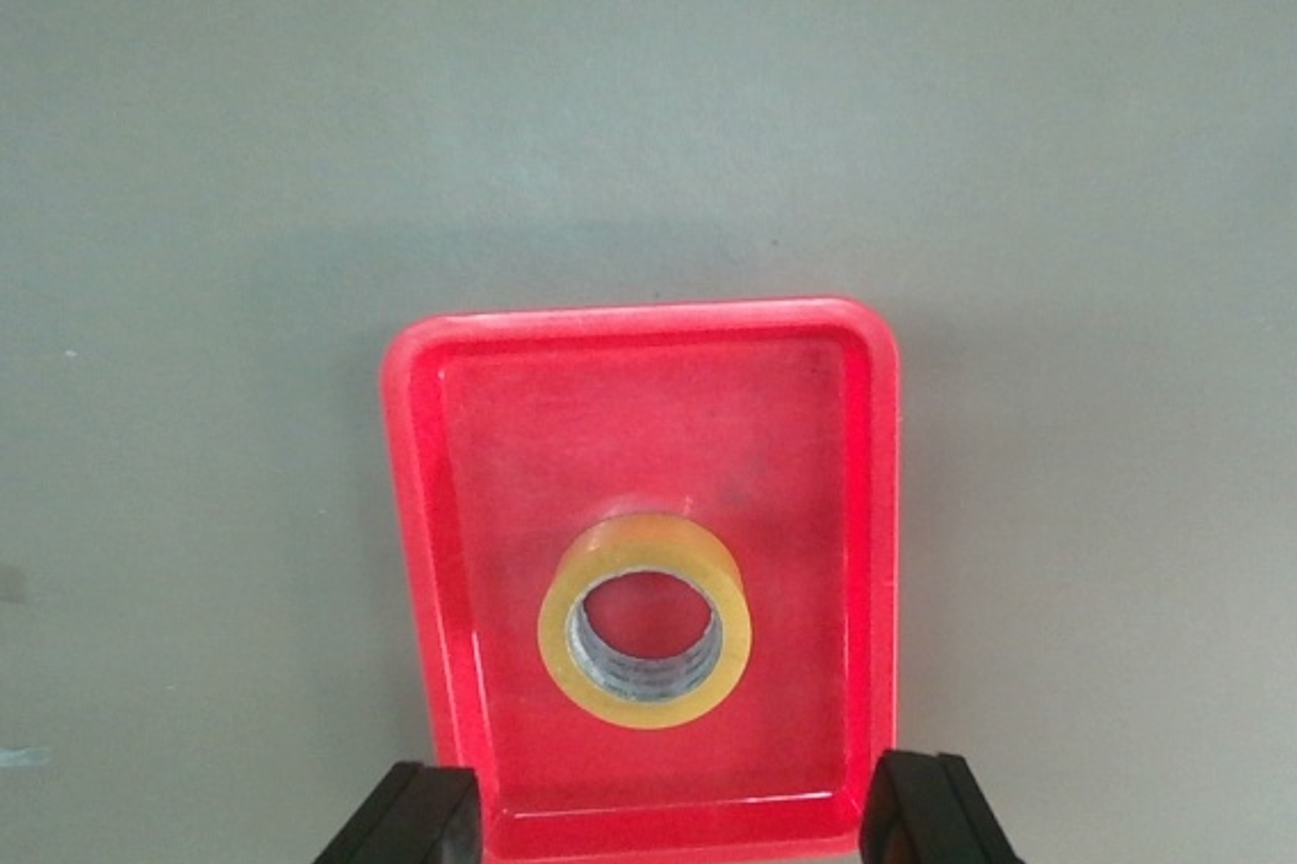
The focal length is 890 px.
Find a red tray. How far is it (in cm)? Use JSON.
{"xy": [737, 418], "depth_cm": 48.8}
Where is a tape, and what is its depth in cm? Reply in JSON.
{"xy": [634, 691], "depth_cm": 49.2}
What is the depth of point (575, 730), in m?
0.534
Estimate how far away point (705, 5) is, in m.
0.433
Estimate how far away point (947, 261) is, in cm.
47.2
